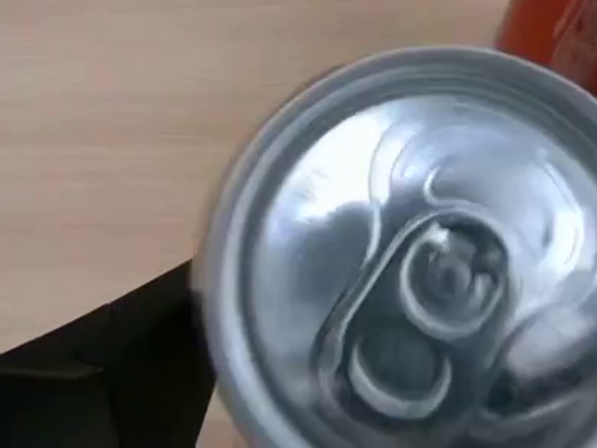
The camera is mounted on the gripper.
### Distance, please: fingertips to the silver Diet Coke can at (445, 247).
45 millimeters

